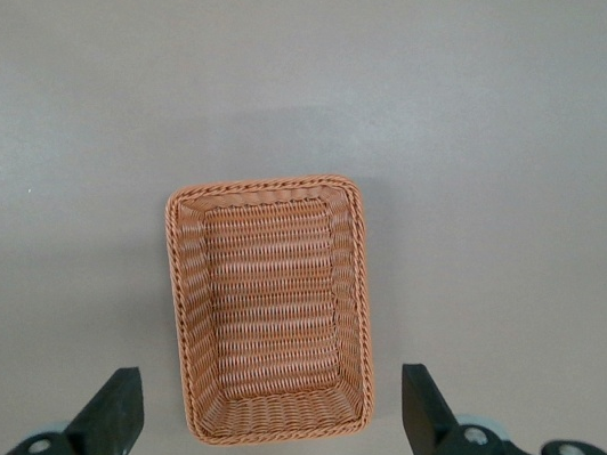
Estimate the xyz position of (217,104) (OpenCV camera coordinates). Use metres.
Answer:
(-0.116, -0.166, 0.586)

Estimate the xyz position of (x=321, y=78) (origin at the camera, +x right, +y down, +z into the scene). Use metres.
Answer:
(0.024, -0.200, 0.585)

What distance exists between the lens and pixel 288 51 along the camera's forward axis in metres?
0.580

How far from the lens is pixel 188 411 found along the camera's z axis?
57.4 cm

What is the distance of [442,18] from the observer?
578 millimetres

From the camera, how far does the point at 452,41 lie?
1.908 ft

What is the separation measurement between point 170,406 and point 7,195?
0.370m

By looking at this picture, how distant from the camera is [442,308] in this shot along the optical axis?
0.626 meters

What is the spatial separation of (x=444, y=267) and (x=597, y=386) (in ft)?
0.948

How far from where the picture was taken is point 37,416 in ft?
2.066

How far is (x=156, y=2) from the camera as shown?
1.866 ft

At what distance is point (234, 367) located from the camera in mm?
627

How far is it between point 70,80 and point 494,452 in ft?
2.119

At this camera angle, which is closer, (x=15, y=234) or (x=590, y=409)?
(x=15, y=234)

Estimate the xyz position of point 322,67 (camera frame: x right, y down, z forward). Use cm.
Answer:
(2.5, -21.4, 58.3)

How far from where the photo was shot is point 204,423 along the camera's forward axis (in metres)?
0.589

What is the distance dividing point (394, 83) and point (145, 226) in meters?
0.390

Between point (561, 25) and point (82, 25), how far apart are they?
2.103ft

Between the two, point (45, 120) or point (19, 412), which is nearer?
point (45, 120)

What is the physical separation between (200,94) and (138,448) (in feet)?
1.672

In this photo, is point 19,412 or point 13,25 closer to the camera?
point 13,25
